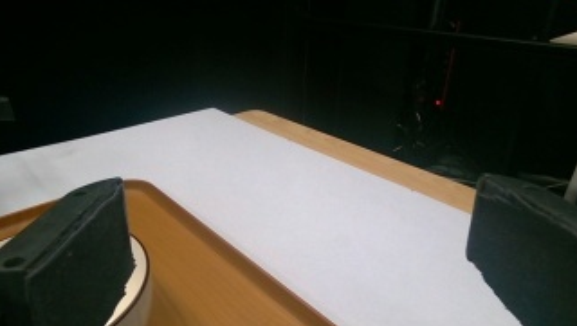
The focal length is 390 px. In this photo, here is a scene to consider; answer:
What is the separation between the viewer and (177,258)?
32.5cm

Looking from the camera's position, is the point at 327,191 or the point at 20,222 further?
the point at 327,191

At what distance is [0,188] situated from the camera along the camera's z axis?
16.56 inches

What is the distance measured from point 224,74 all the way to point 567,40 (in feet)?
3.176

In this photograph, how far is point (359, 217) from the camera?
399 millimetres

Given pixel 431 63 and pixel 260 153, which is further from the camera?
pixel 431 63

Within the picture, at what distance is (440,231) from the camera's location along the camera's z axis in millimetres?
383

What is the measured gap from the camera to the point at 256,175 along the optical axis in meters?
0.476

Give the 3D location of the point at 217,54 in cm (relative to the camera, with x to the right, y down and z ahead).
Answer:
(-22.7, -34.3, 123.6)

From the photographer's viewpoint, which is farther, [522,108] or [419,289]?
[522,108]

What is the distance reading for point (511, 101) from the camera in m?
1.593

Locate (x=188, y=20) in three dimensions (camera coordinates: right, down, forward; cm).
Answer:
(-29.0, -41.3, 112.3)

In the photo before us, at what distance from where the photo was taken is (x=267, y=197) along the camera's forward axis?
0.429 meters

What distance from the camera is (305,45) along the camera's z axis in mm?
1491

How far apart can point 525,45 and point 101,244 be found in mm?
1140

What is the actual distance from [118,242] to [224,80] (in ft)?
4.109

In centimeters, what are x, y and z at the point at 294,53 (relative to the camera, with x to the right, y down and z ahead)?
(2.1, -41.1, 147.4)

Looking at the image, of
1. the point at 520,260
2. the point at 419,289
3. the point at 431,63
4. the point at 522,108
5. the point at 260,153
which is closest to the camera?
the point at 520,260

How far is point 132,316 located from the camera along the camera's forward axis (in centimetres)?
20.1

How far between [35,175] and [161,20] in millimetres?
726

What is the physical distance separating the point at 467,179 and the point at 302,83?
2.962 ft

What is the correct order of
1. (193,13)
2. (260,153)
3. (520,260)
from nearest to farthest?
(520,260), (260,153), (193,13)

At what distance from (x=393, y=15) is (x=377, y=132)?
0.464m
